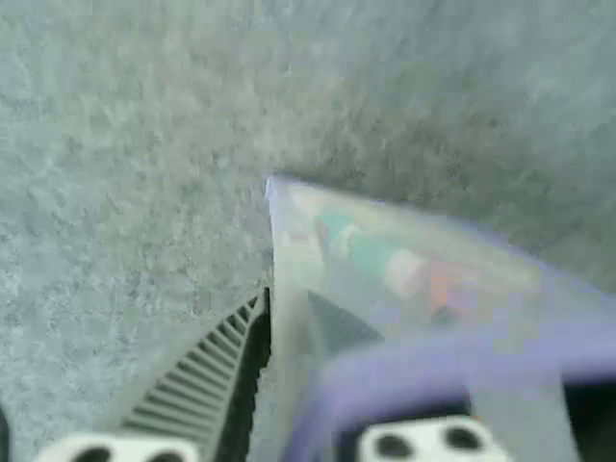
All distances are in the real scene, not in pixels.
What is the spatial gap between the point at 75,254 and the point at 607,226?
1.135 ft

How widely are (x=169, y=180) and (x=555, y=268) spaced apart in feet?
0.849

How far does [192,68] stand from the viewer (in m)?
0.261

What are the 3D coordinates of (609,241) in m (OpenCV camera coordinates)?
(0.209, 0.007, 0.300)

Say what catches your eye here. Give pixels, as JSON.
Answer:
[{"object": "clear pouch", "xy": [404, 279]}]

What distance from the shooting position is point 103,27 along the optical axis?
0.253 metres

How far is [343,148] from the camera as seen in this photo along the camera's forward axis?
0.275 m

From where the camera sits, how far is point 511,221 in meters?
0.290

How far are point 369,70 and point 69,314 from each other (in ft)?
0.770

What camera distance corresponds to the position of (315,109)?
27.1 cm

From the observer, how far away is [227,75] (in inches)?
10.37

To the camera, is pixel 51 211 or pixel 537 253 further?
pixel 537 253

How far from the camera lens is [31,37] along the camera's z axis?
0.249 m

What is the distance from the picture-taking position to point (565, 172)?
0.963 feet

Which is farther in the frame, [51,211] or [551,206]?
[551,206]

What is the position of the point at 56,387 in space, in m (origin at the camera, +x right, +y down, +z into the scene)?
(-0.149, 0.093, 0.260)

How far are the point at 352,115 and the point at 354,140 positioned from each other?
15 mm
